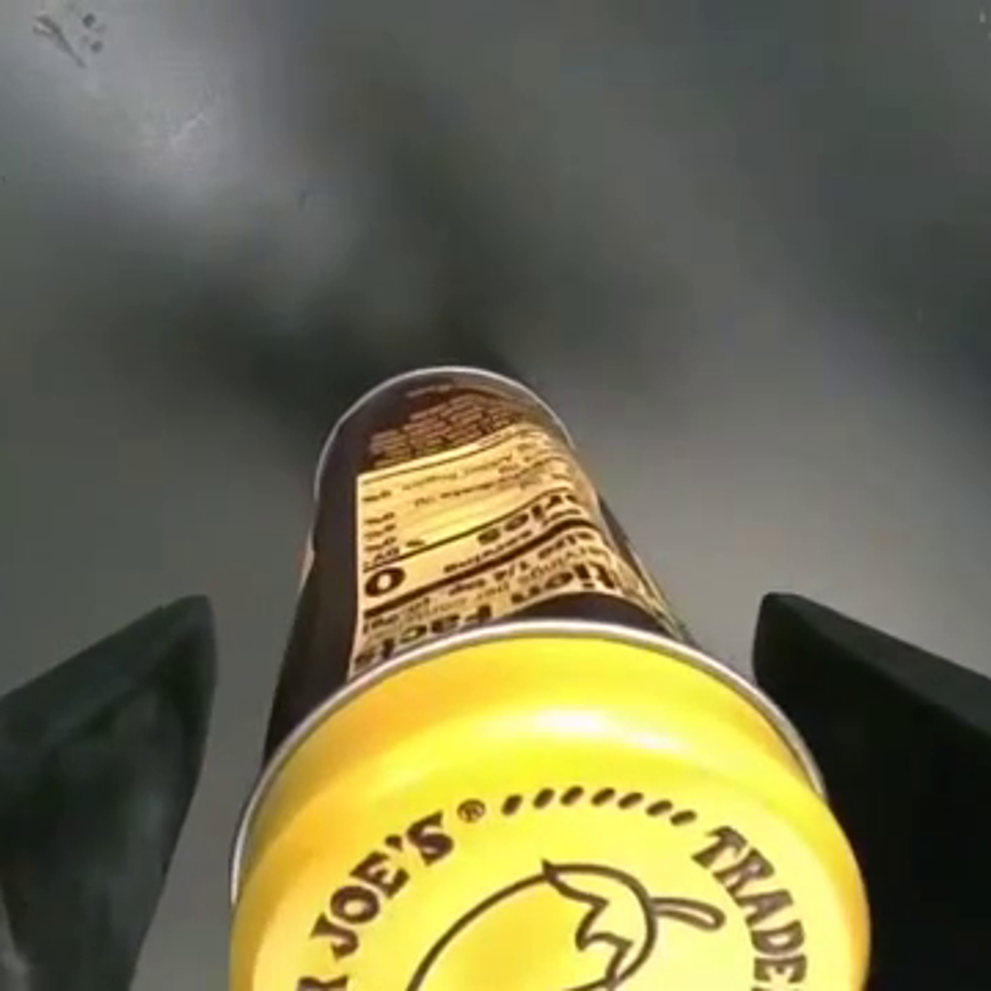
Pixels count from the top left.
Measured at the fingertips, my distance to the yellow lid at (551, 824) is 5.1 centimeters.
